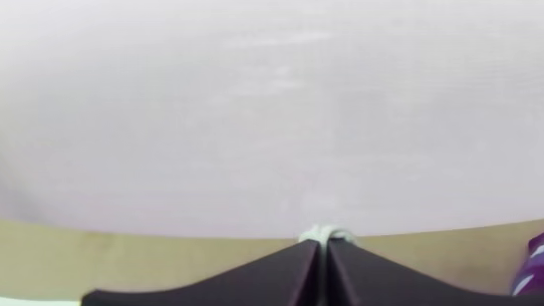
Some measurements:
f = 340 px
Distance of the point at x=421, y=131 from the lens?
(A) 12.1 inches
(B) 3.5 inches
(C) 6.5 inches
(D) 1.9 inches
A
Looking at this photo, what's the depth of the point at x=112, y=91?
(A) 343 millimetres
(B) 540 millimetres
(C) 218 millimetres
A
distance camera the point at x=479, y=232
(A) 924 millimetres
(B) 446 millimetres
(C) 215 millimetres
C
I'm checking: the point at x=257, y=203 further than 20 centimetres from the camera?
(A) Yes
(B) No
A
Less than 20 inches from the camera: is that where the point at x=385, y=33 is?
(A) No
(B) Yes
B
